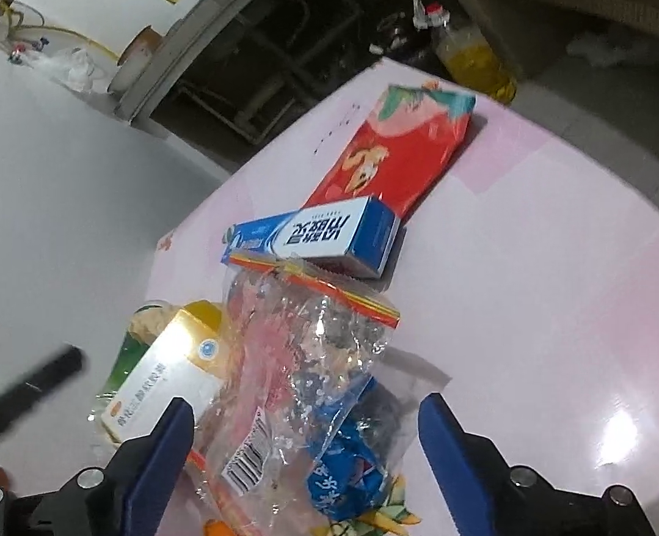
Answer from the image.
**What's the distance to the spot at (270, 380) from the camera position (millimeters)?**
181mm or so.

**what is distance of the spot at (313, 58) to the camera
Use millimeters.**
Approximately 1325mm.

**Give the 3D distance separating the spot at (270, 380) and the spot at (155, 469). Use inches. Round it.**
roughly 4in

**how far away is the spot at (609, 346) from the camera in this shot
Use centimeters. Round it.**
13cm, roughly.

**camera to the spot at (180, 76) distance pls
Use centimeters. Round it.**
I'd say 102cm.

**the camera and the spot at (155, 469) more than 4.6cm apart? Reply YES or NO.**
YES

